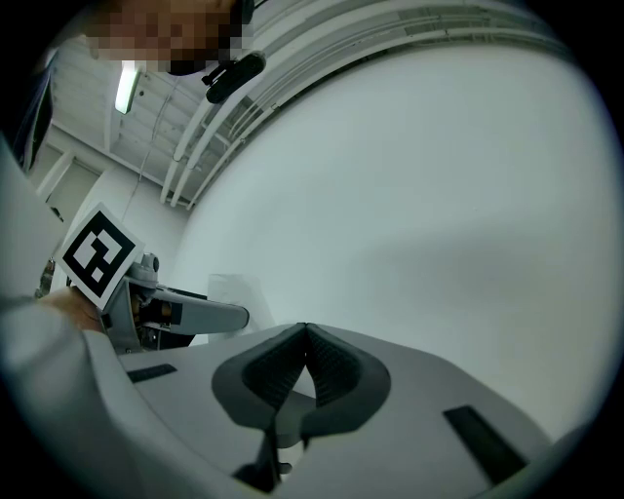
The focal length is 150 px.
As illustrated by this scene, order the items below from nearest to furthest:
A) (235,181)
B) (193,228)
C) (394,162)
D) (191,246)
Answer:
(394,162) → (235,181) → (191,246) → (193,228)

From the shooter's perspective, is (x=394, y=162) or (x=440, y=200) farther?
(x=394, y=162)

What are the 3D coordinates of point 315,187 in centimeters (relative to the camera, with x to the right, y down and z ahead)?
(0.7, -13.3, 30.4)

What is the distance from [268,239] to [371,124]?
379 mm

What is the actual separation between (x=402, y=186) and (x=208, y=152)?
1.895 m

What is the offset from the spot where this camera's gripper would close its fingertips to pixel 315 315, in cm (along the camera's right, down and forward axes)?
(1.2, 4.2, 9.5)

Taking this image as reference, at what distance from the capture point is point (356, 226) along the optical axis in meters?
0.215

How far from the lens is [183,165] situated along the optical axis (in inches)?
47.66

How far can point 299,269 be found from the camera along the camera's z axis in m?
0.249

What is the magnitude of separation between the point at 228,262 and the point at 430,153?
550 mm

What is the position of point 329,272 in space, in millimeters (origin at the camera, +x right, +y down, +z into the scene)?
(25, 34, 215)

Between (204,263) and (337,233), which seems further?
(204,263)

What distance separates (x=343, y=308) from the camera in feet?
0.600

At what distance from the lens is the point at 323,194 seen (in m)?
0.282

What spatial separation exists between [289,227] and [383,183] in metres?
0.197

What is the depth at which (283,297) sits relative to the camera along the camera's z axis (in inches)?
9.76

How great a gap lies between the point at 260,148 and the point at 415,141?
815mm

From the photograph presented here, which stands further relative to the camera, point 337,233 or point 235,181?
point 235,181

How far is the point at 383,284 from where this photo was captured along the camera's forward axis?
0.542 ft

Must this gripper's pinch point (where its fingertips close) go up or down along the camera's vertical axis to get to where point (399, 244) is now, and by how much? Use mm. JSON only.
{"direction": "up", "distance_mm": 59}

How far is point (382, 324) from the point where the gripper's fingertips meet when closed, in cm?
10.3

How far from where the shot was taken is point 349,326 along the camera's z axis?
6.68 inches

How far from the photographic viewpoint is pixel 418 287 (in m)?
0.141

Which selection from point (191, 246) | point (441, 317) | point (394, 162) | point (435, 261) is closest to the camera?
point (441, 317)

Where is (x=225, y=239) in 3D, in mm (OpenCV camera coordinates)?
(-318, -37, 498)

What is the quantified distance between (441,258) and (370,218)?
0.108m

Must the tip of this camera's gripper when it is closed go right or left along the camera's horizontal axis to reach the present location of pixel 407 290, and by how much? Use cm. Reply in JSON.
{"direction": "right", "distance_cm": 11.5}
